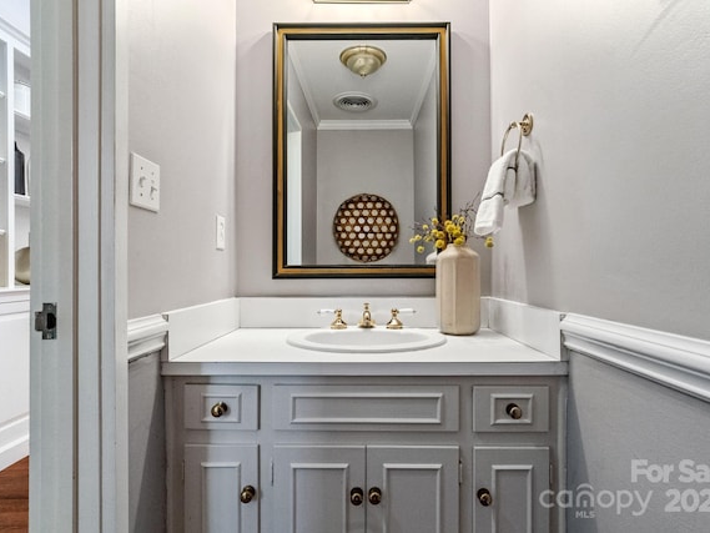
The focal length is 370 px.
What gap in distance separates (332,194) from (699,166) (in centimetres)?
111

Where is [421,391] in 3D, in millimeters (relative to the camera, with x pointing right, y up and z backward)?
(164, -308, -921)

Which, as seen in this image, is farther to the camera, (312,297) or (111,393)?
(312,297)

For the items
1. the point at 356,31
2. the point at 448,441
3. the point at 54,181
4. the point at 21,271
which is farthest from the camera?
the point at 21,271

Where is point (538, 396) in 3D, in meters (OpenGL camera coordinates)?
(0.45, -0.32, -0.92)

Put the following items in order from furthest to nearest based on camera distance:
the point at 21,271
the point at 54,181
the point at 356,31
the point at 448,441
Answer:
the point at 21,271
the point at 356,31
the point at 448,441
the point at 54,181

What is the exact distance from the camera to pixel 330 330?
4.46 feet

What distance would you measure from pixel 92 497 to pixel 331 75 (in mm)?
1467

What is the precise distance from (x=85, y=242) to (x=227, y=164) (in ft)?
2.50

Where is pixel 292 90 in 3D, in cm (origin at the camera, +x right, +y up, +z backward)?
(-25, 70, -149)

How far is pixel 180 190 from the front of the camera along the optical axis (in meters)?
1.00

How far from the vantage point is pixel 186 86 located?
103 cm

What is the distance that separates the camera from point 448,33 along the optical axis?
4.79ft

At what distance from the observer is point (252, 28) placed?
4.88ft

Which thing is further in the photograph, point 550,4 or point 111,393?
point 550,4

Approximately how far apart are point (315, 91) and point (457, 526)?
150 cm

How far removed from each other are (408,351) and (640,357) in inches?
20.7

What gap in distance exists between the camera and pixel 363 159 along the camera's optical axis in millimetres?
1464

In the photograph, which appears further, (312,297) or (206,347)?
(312,297)

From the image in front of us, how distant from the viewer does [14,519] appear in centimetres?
151

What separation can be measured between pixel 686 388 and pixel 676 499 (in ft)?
0.64

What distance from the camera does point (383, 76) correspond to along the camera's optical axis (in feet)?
4.81

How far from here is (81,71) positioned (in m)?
0.70
